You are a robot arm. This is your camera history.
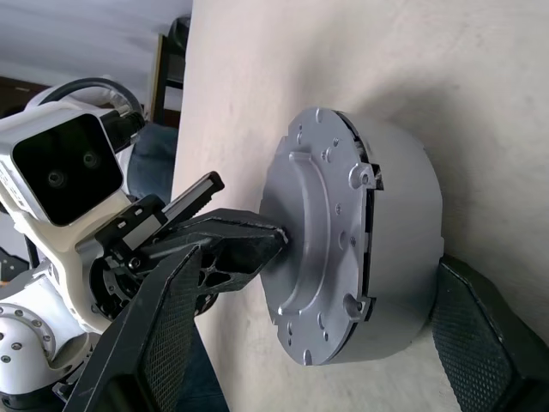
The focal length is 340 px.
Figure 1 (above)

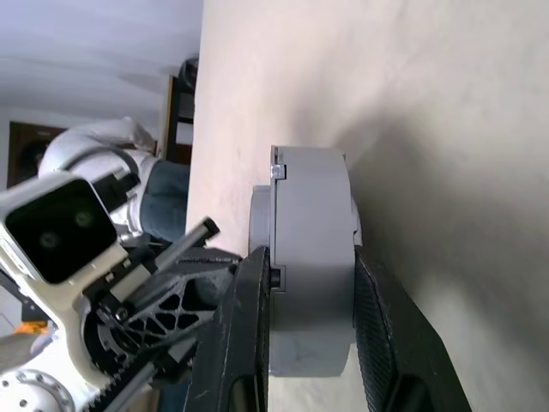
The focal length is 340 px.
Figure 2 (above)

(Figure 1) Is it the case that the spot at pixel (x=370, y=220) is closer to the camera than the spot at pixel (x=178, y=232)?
yes
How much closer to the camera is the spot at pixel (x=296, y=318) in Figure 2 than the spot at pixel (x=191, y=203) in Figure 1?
0.095m
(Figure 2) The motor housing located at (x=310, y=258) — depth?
0.087m
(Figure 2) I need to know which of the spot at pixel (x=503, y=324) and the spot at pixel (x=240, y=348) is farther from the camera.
the spot at pixel (x=503, y=324)
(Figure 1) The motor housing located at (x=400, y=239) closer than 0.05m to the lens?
no
